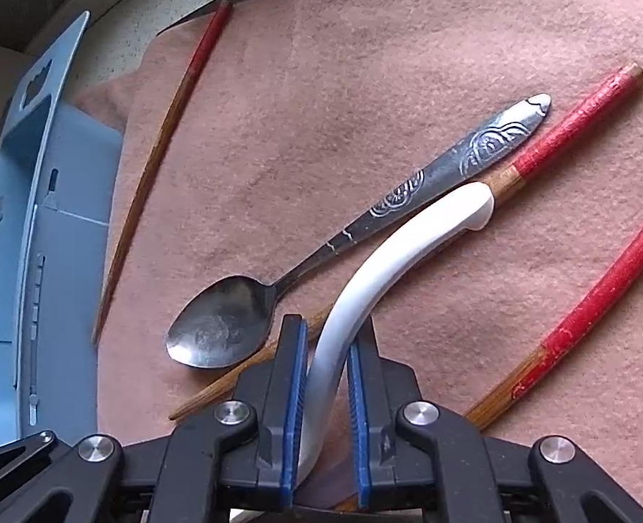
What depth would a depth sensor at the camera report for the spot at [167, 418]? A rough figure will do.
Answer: Roughly 0.19 meters.
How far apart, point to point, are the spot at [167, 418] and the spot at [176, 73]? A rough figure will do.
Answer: I get 0.19 meters.
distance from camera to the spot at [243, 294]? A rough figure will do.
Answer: Roughly 0.17 meters from the viewpoint.
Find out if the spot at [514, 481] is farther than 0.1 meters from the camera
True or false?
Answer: false
